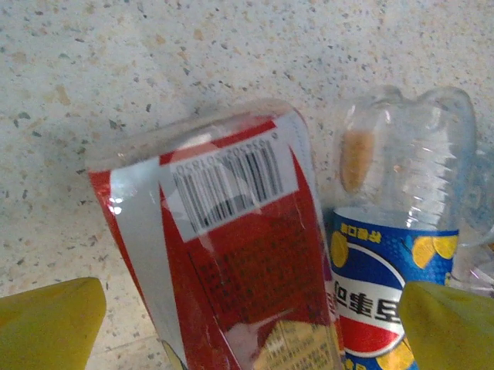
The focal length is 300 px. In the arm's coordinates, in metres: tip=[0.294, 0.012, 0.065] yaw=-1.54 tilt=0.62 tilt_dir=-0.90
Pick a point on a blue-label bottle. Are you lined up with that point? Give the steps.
Blue-label bottle: at (394, 255)
Going straight down, the gripper lands at: (251, 294)
Gap right in the picture ≈ 0.074 m
Gap up in the picture ≈ -0.001 m
Picture right, in the arm's axes = (cos(yaw), sin(yaw)) = (cos(-1.54), sin(-1.54)) = (0.031, -1.000)
Picture up, in the arm's axes = (-sin(yaw), cos(yaw)) = (1.000, 0.031)
Move = gap right * picture right + gap up * picture up = 0.074 * (0.031, -1.000) + (-0.001) * (1.000, 0.031) = (0.001, -0.074) m
New position = tip + move = (0.294, 0.012) + (0.001, -0.074) = (0.295, -0.062) m
Distance to move = sqrt(0.001^2 + (-0.074)^2) = 0.074 m
Lined up (within 0.02 m)? 0.074 >= 0.02, so no
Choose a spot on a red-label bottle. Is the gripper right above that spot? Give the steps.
Red-label bottle: at (401, 177)
Going straight down, the gripper lands at: (251, 294)
Gap right in the picture ≈ 0.083 m
Gap up in the picture ≈ 0.032 m
Picture right, in the arm's axes = (cos(yaw), sin(yaw)) = (cos(-1.54), sin(-1.54)) = (0.031, -1.000)
Picture up, in the arm's axes = (-sin(yaw), cos(yaw)) = (1.000, 0.031)
Move = gap right * picture right + gap up * picture up = 0.083 * (0.031, -1.000) + 0.032 * (1.000, 0.031) = (0.035, -0.082) m
New position = tip + move = (0.294, 0.012) + (0.035, -0.082) = (0.329, -0.070) m
Distance to move = sqrt(0.035^2 + (-0.082)^2) = 0.089 m
Lined up (within 0.02 m)? 0.089 >= 0.02, so no
